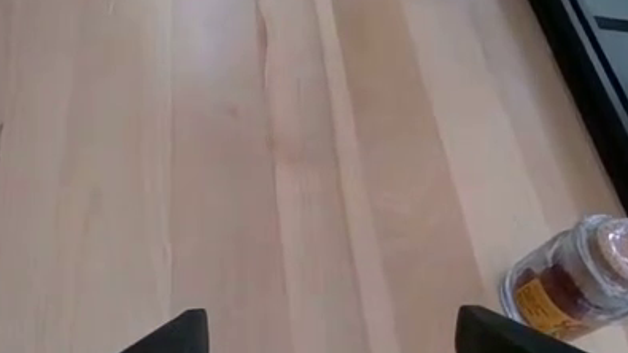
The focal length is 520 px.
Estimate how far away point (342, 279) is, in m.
0.229
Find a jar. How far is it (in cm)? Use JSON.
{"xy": [593, 274], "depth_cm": 19.6}
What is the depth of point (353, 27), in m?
0.308
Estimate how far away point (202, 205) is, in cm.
23.3
